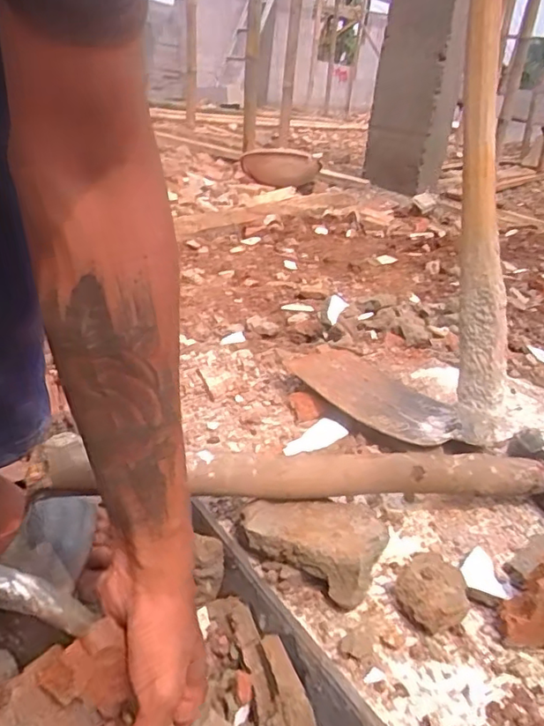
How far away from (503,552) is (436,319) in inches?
25.01

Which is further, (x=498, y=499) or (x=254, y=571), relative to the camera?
(x=498, y=499)

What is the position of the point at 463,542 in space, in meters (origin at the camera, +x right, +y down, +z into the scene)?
(0.177, 0.163, 0.535)

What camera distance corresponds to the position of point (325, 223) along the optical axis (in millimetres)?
2062

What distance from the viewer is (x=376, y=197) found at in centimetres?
261.0

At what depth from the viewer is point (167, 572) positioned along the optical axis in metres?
0.379

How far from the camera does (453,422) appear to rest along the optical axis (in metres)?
0.647

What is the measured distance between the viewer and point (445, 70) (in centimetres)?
237.9

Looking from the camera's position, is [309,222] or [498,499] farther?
[309,222]

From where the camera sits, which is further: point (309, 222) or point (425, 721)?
point (309, 222)

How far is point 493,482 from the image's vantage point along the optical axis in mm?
545

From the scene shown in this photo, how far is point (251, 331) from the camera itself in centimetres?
104.9

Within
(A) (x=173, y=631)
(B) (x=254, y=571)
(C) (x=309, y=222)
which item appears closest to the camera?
(A) (x=173, y=631)

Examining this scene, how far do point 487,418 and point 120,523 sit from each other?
413mm

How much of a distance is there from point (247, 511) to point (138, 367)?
214 millimetres

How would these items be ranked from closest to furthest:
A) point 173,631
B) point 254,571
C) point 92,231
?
point 92,231 → point 173,631 → point 254,571

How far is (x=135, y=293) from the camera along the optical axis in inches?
12.37

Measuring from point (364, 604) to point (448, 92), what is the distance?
2.497 metres

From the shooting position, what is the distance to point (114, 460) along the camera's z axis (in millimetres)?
357

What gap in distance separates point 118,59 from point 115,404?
190 mm

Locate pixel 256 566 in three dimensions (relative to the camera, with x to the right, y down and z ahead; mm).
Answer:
(-12, 167, 495)

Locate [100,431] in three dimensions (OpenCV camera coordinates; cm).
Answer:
(-10.2, 3.9, 35.2)

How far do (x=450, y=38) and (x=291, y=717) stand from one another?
250.8 cm
